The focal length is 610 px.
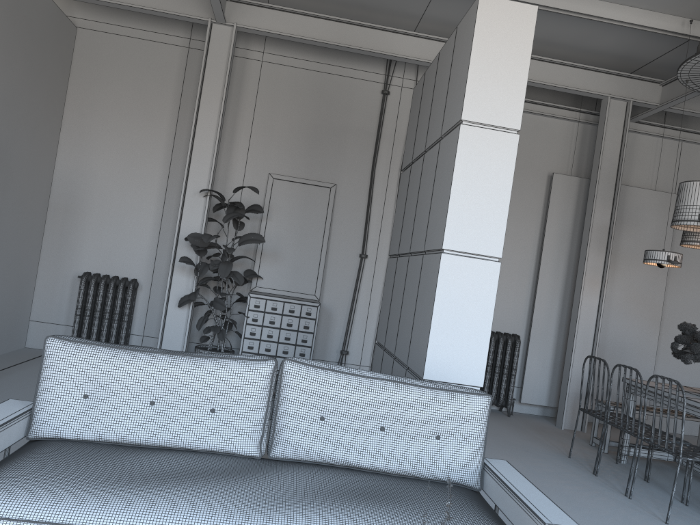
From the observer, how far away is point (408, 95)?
7.45m

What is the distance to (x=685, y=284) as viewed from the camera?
7.80 meters

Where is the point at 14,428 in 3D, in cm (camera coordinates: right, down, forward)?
(-137, 68, 247)

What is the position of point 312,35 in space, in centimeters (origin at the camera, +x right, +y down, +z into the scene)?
(-41, -251, 671)

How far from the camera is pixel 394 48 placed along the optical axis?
22.3 feet

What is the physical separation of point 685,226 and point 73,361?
5180 mm

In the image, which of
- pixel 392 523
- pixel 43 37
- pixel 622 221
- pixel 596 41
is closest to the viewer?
pixel 392 523

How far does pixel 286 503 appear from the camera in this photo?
7.27 ft

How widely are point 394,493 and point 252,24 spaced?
221 inches

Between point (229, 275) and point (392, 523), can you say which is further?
point (229, 275)

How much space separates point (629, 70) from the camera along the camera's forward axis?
733 cm

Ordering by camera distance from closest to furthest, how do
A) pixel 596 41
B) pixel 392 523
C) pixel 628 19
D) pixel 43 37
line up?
pixel 392 523, pixel 628 19, pixel 43 37, pixel 596 41

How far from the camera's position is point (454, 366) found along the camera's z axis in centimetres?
379

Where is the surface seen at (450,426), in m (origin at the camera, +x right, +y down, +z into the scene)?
(0.46, 0.76, 2.80)

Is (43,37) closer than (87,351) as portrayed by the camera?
No

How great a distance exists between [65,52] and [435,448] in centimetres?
632

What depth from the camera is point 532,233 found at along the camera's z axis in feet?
24.9

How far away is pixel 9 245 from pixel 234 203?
232 cm

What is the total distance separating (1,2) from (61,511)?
5.05 meters

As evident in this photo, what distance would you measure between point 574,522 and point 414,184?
3.24 m

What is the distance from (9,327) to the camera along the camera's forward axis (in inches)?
255

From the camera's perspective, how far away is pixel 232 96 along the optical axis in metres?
7.24
